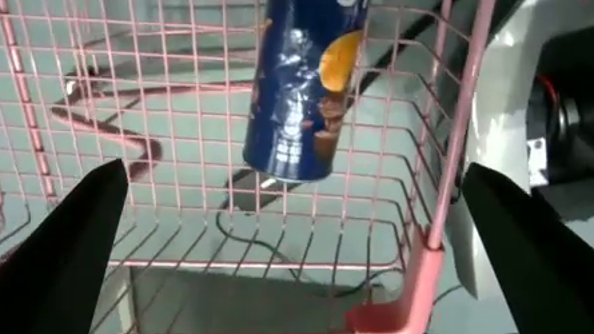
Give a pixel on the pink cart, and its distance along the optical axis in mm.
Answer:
(425, 282), 240 mm

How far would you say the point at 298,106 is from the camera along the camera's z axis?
0.889 ft

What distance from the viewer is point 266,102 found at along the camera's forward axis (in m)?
0.278

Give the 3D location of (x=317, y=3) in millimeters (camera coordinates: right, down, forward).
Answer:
(11, -92, 252)

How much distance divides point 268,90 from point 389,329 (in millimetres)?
165

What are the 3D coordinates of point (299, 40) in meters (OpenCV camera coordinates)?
(0.002, -0.074, 0.260)

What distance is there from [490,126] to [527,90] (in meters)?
0.070

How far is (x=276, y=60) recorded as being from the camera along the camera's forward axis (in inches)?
10.55

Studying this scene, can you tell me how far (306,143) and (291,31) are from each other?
6.8cm

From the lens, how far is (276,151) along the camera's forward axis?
0.281m

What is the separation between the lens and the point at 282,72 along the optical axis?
268 mm

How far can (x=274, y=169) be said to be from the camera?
0.935ft

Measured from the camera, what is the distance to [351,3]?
25.3 cm

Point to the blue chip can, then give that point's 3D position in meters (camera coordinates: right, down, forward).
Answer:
(306, 68), at (0.006, -0.058, 0.265)

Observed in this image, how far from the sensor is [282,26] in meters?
0.262
